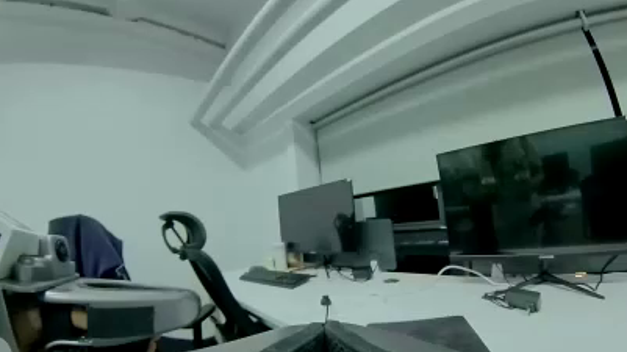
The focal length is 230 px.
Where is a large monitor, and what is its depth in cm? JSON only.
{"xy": [318, 215], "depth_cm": 122.8}
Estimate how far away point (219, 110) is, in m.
1.777
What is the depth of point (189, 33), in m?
1.937
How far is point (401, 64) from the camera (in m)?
1.074
